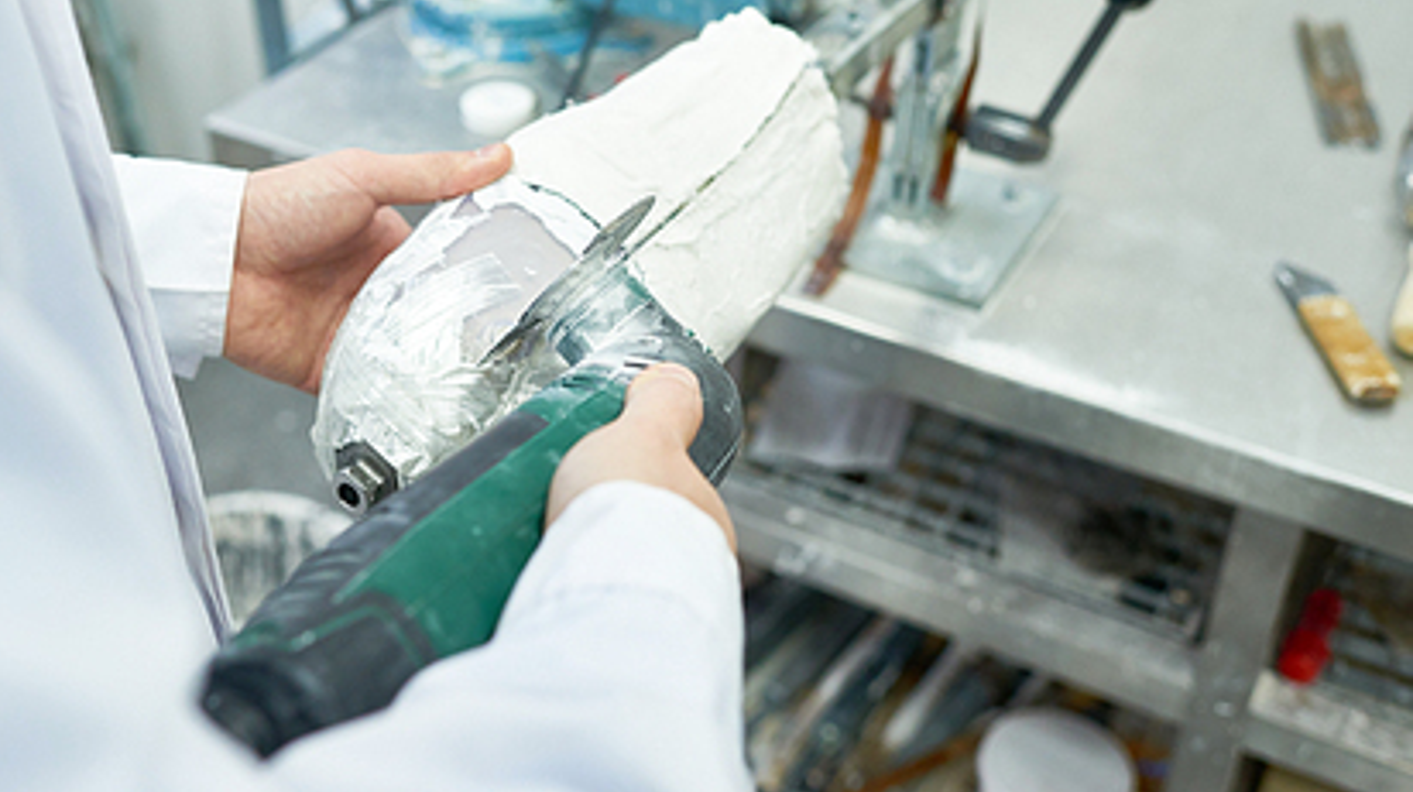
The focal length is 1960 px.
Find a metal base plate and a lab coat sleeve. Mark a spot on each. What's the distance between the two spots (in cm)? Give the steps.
Metal base plate: pixel (955, 238), depth ≈ 135.5 cm
Lab coat sleeve: pixel (183, 248), depth ≈ 110.3 cm
Difference in the image plane ≈ 48.7 cm
Depth difference = 135.5 − 110.3 = 25.2 cm
Total distance = √(difference in the image plane² + depth difference²) = √(48.7² + 25.2²) = 54.8 cm
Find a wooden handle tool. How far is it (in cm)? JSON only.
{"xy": [1339, 337], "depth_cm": 124.5}
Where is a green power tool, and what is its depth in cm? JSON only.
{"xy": [457, 519], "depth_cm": 84.6}
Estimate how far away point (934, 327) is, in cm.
129.3
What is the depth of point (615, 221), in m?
1.01
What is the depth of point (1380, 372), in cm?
121.3
